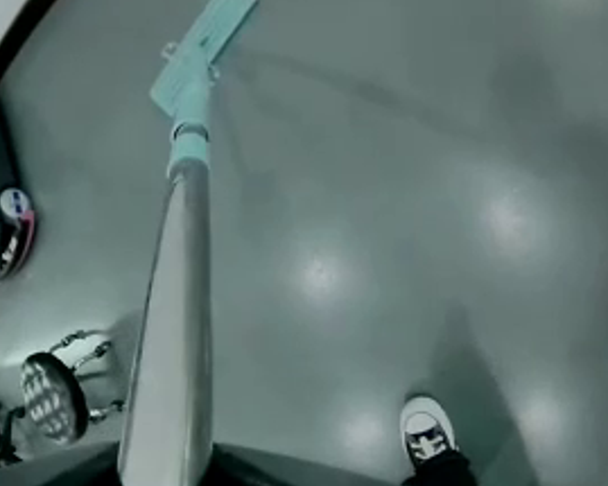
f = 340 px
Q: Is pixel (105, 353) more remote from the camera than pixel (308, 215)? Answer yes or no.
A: yes
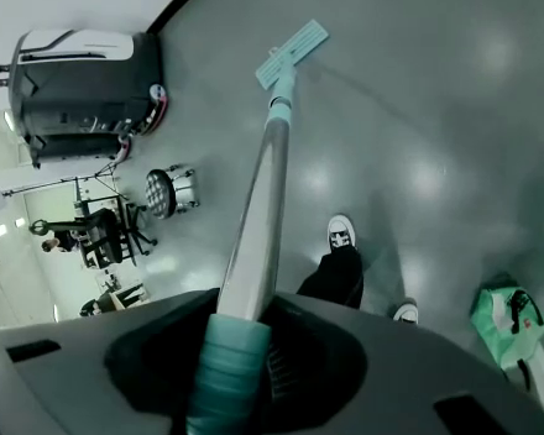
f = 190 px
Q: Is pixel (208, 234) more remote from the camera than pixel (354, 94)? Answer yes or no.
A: yes
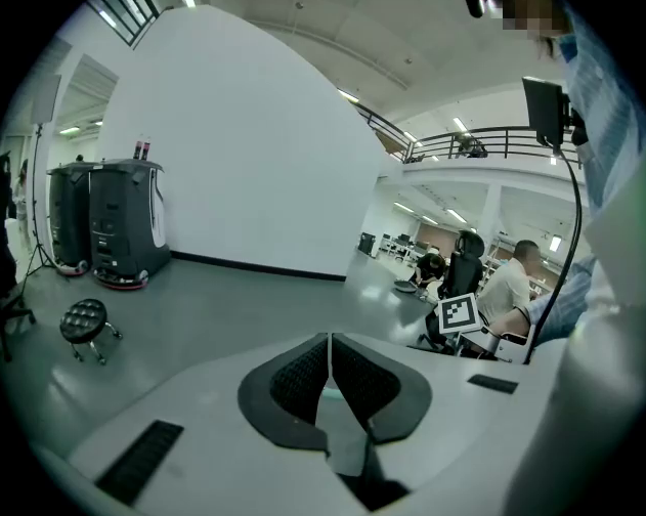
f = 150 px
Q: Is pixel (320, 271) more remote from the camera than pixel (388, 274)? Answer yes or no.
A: no
